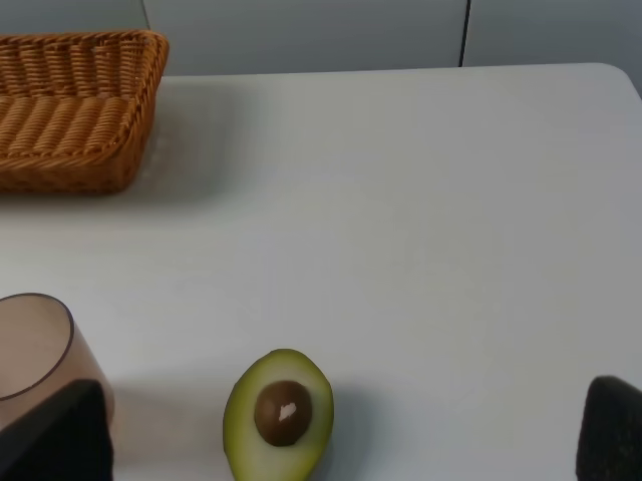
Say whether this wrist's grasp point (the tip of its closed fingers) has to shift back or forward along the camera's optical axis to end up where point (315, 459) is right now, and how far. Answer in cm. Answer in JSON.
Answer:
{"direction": "forward", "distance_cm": 23.1}

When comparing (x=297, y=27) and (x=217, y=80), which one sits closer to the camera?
(x=217, y=80)

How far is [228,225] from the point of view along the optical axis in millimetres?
510

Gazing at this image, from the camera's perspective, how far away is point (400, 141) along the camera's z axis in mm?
573

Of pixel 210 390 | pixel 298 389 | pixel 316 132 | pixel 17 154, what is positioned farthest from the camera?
pixel 316 132

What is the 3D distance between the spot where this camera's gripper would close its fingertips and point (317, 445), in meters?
0.251

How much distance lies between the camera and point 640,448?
98mm

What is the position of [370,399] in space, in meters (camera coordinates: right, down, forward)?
(0.034, 0.102, 0.401)

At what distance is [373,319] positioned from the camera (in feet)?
1.451

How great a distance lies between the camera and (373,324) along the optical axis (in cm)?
44.0

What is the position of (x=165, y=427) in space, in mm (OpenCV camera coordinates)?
(-100, 118, 395)

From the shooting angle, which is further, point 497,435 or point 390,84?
point 390,84

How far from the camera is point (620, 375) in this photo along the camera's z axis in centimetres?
40.6

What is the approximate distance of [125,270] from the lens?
0.483 m

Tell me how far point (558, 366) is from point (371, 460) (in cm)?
14.3

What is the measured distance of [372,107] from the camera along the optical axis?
0.610 meters

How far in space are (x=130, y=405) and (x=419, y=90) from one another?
0.414m

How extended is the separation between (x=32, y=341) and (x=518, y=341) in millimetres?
317

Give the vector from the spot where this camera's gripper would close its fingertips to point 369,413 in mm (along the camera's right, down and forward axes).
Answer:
(28, 79, 275)

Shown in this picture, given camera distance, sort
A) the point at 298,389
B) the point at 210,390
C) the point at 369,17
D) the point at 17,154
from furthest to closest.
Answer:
the point at 369,17, the point at 17,154, the point at 210,390, the point at 298,389

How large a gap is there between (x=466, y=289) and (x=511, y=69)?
11.86 inches

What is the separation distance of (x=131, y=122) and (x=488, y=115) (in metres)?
0.333

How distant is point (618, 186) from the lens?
52.2 cm

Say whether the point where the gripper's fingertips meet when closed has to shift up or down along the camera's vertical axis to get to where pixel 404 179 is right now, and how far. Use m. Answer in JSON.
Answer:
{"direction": "up", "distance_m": 0.089}

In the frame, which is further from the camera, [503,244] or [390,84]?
[390,84]

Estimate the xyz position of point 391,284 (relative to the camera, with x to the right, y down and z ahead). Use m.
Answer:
(0.056, 0.030, 0.463)

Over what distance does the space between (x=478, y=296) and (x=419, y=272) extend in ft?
0.156
